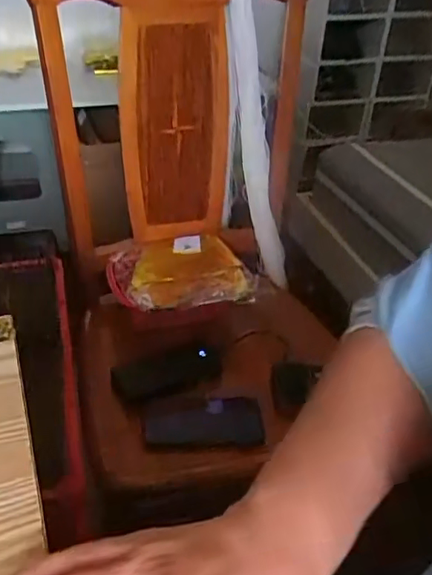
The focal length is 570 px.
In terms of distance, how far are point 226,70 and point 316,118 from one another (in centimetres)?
126.9

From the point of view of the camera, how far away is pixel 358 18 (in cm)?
222.3

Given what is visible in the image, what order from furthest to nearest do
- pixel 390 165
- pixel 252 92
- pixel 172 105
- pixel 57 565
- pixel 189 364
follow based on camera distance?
pixel 390 165 > pixel 252 92 > pixel 172 105 > pixel 189 364 > pixel 57 565

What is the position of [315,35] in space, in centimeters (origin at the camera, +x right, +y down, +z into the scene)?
(34.6, -88.8, 201.8)

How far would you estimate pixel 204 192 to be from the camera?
1226mm

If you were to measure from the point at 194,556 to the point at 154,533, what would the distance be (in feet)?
0.09

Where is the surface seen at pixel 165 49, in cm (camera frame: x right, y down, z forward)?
(-8.4, -39.9, 94.1)

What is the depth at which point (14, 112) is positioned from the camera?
1681mm

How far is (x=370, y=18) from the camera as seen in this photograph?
89.73 inches

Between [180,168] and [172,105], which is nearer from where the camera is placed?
[172,105]

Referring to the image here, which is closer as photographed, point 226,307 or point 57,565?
point 57,565

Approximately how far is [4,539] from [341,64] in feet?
7.28

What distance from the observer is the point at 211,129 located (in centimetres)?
112.3

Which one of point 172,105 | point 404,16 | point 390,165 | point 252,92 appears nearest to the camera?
point 172,105

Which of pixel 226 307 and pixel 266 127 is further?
pixel 266 127

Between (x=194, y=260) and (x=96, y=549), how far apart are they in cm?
74.4

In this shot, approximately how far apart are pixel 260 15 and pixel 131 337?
648 millimetres

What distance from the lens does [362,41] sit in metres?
2.27

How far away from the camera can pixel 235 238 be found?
3.661 ft

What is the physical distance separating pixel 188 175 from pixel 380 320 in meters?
0.85

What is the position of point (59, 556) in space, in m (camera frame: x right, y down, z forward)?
(-0.075, 0.129, 0.273)

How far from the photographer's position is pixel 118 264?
0.99 m

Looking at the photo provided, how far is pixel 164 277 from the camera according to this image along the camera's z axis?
38.34 inches
